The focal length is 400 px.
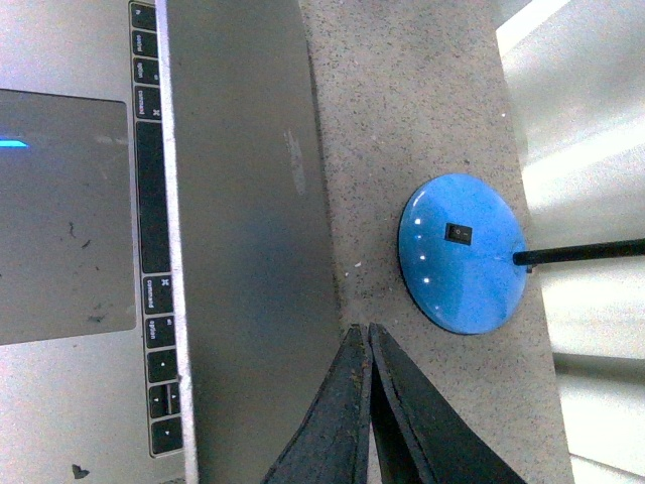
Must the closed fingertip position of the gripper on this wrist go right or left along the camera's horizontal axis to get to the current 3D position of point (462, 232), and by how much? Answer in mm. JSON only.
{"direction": "right", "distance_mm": 100}

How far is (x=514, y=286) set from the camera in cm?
34.6

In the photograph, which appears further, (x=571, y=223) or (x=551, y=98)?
(x=551, y=98)

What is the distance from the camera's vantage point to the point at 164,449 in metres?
0.220

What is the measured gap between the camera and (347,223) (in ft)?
1.002

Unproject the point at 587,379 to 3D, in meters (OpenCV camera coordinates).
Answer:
(0.251, 0.127, 0.378)

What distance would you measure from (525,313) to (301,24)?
321mm

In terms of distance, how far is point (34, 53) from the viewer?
0.227 meters

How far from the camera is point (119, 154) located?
0.779 ft

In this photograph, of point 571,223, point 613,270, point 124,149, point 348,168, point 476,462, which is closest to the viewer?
point 476,462

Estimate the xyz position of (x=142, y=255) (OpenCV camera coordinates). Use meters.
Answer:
(-0.105, 0.005, 0.233)

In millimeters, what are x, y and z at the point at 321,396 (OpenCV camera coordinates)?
(0, 27, 73)

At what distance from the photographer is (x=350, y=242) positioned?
0.304 m

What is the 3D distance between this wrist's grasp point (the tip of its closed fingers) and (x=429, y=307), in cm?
22.9

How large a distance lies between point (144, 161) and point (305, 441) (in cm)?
22.4

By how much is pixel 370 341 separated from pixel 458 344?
268 mm

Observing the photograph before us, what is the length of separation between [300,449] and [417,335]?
271 millimetres

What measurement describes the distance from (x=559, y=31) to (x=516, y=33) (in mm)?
46

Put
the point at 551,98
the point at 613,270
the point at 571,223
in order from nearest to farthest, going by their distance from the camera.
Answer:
the point at 613,270
the point at 571,223
the point at 551,98

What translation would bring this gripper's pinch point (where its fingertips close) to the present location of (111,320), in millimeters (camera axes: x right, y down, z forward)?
(-125, 18, 120)

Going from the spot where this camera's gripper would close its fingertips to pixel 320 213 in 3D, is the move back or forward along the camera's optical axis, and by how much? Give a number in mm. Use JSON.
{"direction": "forward", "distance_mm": 162}

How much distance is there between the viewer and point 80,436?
0.205m

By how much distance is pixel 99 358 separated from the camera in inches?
8.45

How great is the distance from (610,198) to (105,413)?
413 millimetres

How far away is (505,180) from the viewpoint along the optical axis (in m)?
0.398

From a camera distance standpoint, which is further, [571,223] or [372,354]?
[571,223]
